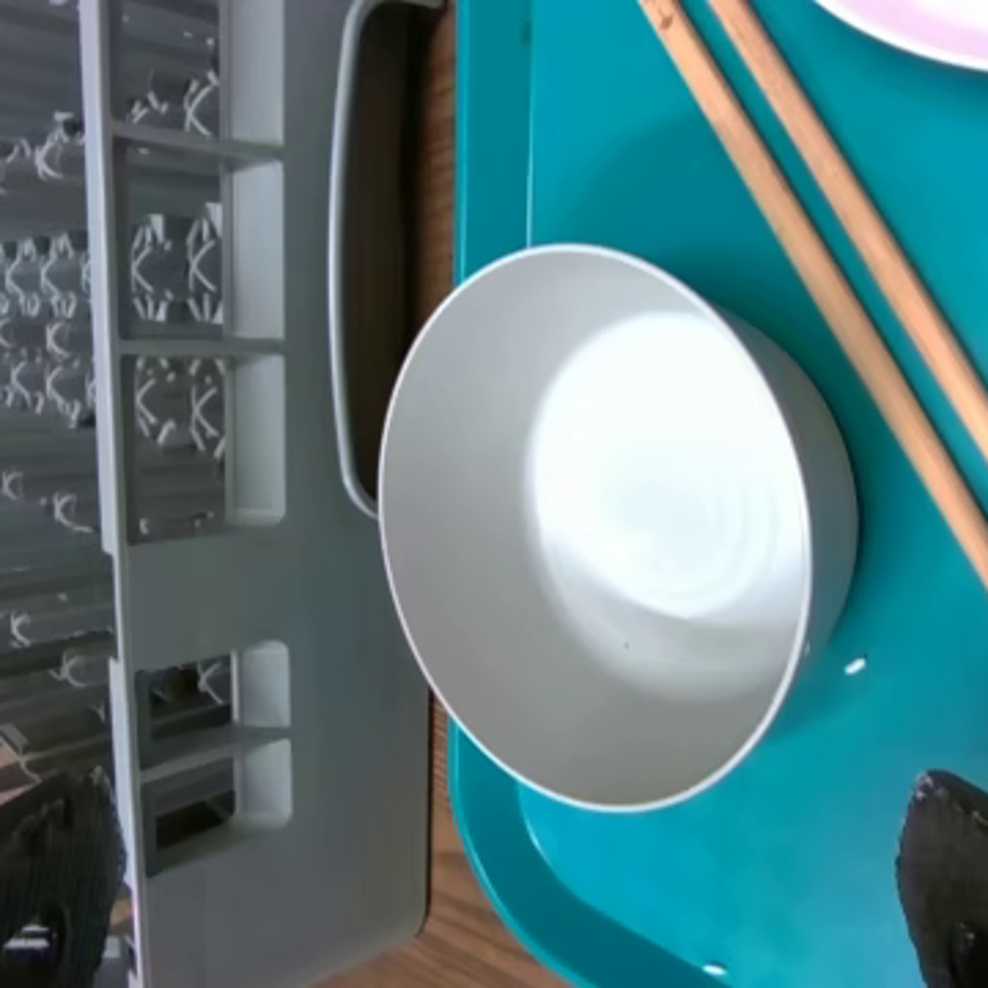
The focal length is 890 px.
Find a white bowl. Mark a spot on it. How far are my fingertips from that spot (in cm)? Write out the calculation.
Where the fingertips would meet: pixel (503, 817), depth ~ 9.5 cm
White bowl: pixel (618, 484), depth ~ 23.6 cm
Ahead = object depth - fingertip depth = 23.6 - 9.5 = 14.1 cm
Right of the fingertips ~ 3.0 cm
Down from the fingertips ~ -3.6 cm
Total distance = sqrt(ahead**2 + right**2 + down**2) = sqrt(14.1**2 + 3.0**2 + (-3.6)**2) = 14.9 cm
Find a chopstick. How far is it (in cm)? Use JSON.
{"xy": [816, 264], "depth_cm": 19.1}
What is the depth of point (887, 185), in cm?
18.2
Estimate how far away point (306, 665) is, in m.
0.27
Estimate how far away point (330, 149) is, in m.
0.25
